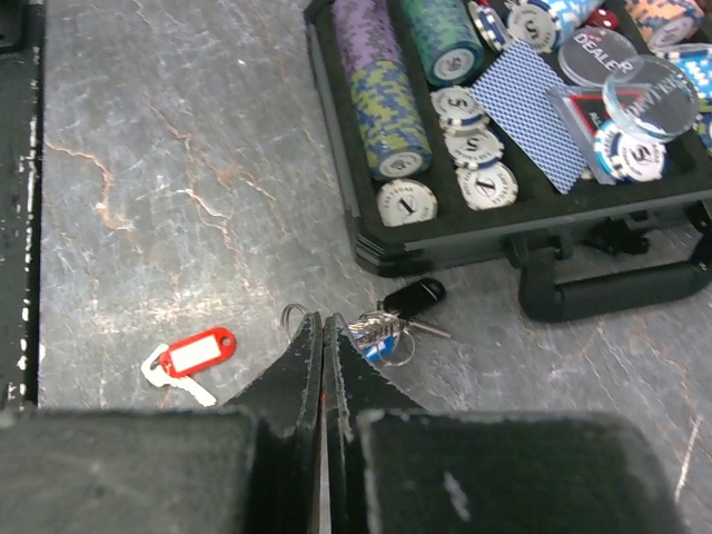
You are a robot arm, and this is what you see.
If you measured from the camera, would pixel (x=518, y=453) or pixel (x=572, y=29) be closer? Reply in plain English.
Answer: Closer: pixel (x=518, y=453)
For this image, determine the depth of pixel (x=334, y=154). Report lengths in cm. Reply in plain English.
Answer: Maybe 32.2 centimeters.
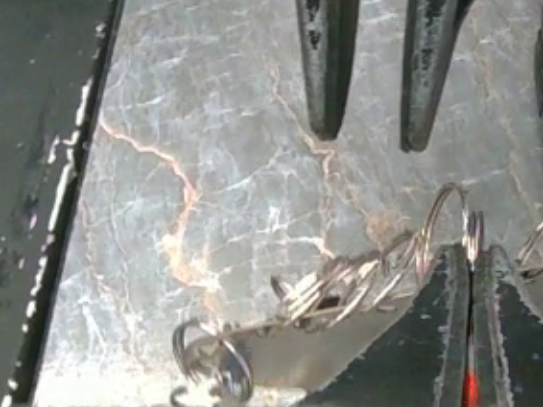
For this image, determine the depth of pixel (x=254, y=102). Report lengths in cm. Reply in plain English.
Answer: Maybe 42.6 centimeters.
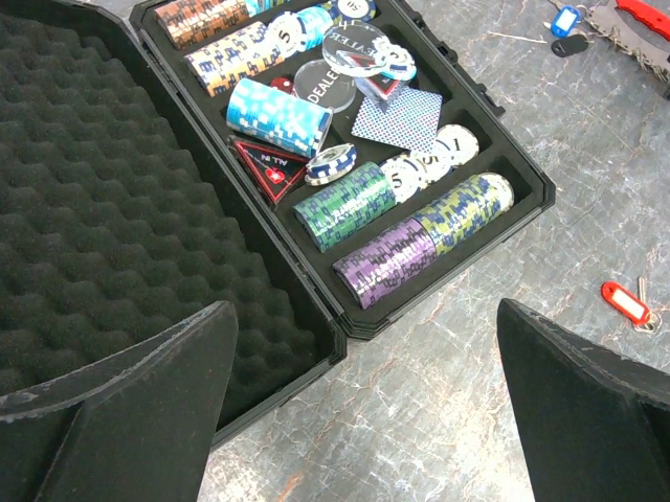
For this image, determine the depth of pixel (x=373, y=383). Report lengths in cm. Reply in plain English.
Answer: Maybe 35.1 centimeters.
